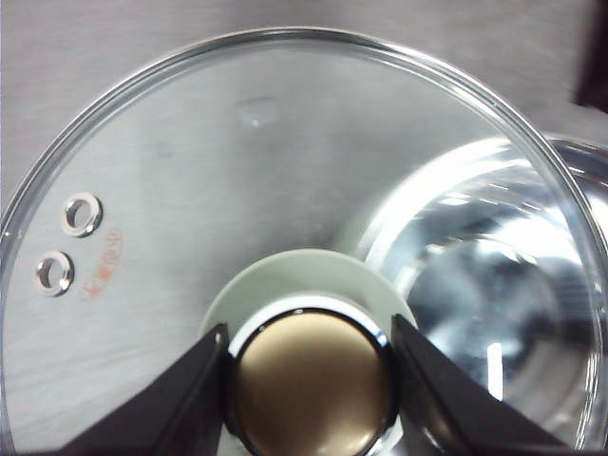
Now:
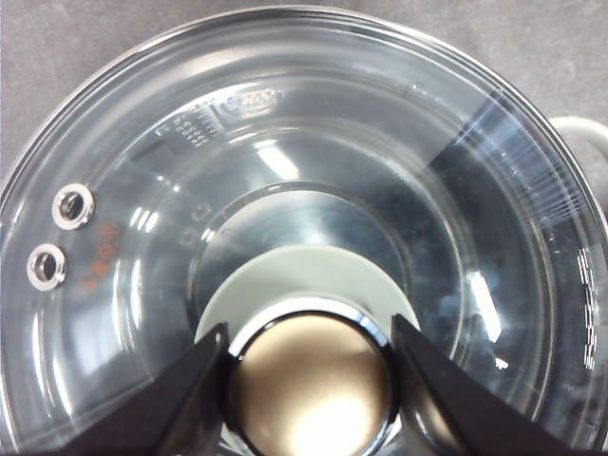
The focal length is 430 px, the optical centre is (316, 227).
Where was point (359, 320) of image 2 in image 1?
moved
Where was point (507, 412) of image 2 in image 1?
on the gripper
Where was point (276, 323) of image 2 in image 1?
moved
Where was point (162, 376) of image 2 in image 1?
on the gripper
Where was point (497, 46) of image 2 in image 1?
out of view
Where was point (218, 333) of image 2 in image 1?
on the gripper
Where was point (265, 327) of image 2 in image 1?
moved
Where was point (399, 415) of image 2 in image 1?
on the gripper
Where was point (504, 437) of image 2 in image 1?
on the gripper
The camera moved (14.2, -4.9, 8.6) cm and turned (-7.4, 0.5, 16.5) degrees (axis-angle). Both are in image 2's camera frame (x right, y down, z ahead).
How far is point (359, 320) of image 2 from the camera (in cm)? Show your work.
Match in image 1: it moved, so can't triangulate
Depth ≈ 9.3 cm
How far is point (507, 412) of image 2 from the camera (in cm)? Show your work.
Match in image 1: it moves with the camera, so can't triangulate
Depth ≈ 6.8 cm
